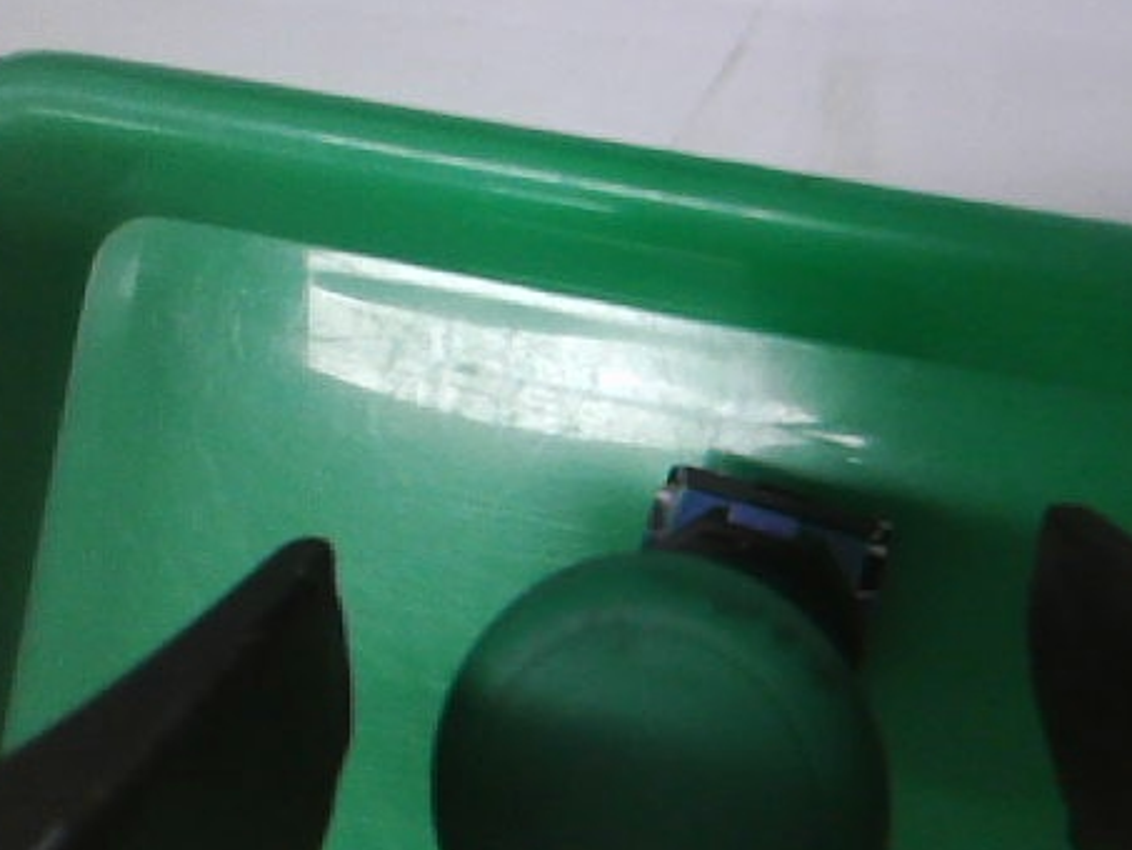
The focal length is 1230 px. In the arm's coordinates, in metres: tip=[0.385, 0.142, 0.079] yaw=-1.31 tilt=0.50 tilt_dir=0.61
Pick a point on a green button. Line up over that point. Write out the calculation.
Green button: at (658, 741)
Going straight down, the gripper lands at: (706, 618)
Offset right in the picture ≈ -0.001 m
Offset up in the picture ≈ -0.007 m
Picture right, in the arm's axes = (cos(yaw), sin(yaw)) = (cos(-1.31), sin(-1.31)) = (0.258, -0.966)
Picture up, in the arm's axes = (-sin(yaw), cos(yaw)) = (0.966, 0.258)
Move = offset right * picture right + offset up * picture up = -0.001 * (0.258, -0.966) + (-0.007) * (0.966, 0.258) = (-0.007, -0.001) m
New position = tip + move = (0.385, 0.142) + (-0.007, -0.001) = (0.378, 0.141) m
Distance to move = sqrt((-0.007)^2 + (-0.001)^2) = 0.007 m
Lined up before moving (within 0.02 m)? 0.007 < 0.02, so yes
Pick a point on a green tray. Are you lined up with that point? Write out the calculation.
Green tray: at (428, 341)
Going straight down, the gripper lands at: (706, 618)
Offset right in the picture ≈ -0.054 m
Offset up in the picture ≈ 0.031 m
Picture right, in the arm's axes = (cos(yaw), sin(yaw)) = (cos(-1.31), sin(-1.31)) = (0.258, -0.966)
Picture up, in the arm's axes = (-sin(yaw), cos(yaw)) = (0.966, 0.258)
Move = offset right * picture right + offset up * picture up = -0.054 * (0.258, -0.966) + 0.031 * (0.966, 0.258) = (0.016, 0.060) m
New position = tip + move = (0.385, 0.142) + (0.016, 0.060) = (0.401, 0.202) m
Distance to move = sqrt(0.016^2 + 0.060^2) = 0.062 m
Lined up (within 0.02 m)? 0.062 >= 0.02, so no
